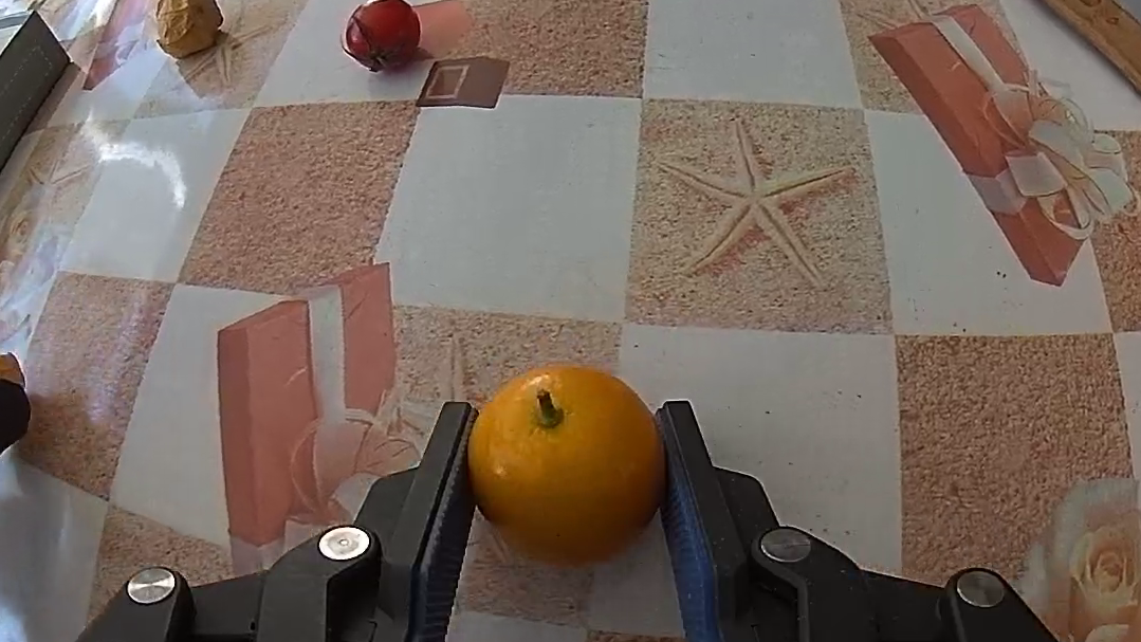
| the orange @ <563, 454> to the long wooden stick @ <1086, 5> dist (inches) | 8.8 |
| the orange @ <563, 454> measured width (inches) | 1.2 |
| the long wooden stick camera range (inches) | 6.3 |
